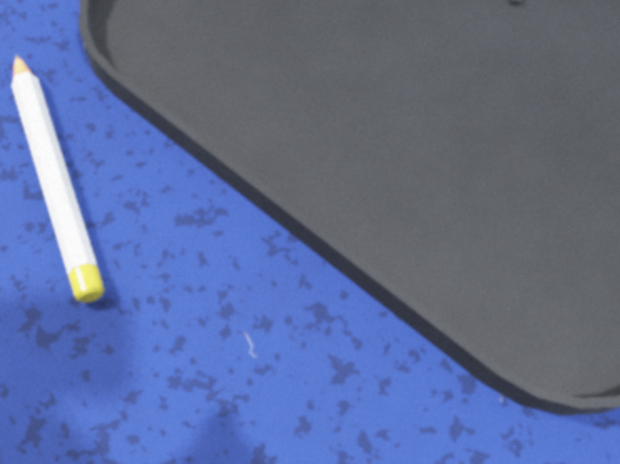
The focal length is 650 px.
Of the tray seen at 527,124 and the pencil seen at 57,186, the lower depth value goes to the pencil.
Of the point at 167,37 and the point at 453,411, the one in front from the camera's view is the point at 453,411.
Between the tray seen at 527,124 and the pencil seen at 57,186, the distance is 16 centimetres.
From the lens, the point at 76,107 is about 23 centimetres away.
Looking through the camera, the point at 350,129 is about 24 centimetres away.
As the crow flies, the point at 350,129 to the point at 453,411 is 10 centimetres.
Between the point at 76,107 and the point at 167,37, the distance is 4 centimetres.
